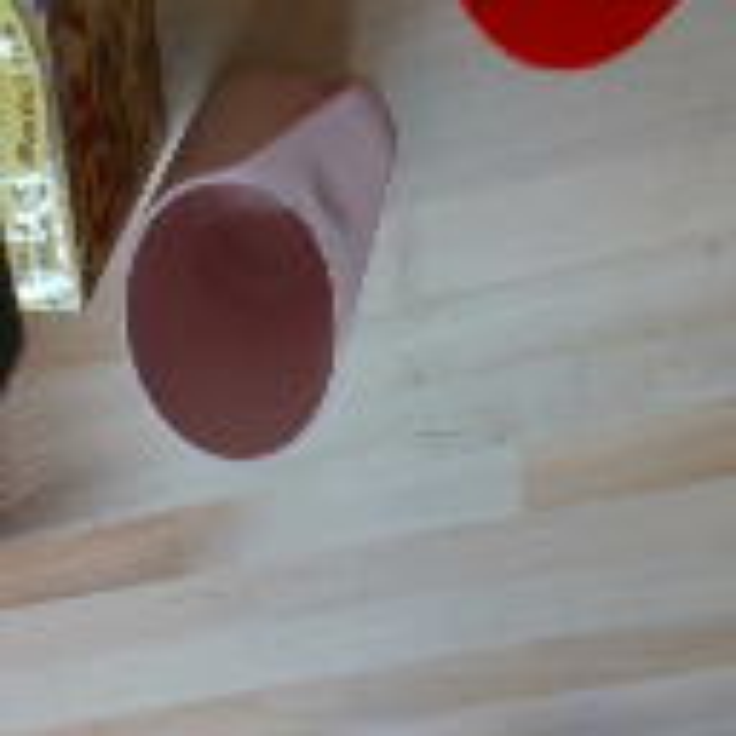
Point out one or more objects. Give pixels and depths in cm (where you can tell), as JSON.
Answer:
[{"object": "pink cup", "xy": [255, 290], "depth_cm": 32.7}, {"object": "bowl", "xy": [572, 25]}]

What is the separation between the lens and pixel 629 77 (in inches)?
12.52

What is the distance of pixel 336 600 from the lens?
0.41m

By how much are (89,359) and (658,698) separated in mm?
361

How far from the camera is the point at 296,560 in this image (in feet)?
1.32

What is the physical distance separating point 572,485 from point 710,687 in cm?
14.4

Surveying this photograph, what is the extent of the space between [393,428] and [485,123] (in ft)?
0.41

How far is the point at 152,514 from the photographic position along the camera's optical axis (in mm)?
391

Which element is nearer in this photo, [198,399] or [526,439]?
[198,399]

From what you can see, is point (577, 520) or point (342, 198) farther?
point (577, 520)

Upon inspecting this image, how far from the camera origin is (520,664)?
1.402 feet

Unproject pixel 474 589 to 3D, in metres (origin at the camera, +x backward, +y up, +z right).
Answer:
(-0.411, -0.097, 0.061)

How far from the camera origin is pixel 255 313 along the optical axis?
0.32 meters

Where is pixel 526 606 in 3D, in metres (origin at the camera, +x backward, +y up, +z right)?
(-0.415, -0.105, 0.091)

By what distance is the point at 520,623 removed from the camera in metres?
0.42

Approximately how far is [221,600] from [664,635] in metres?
0.26

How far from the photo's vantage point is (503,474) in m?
0.39
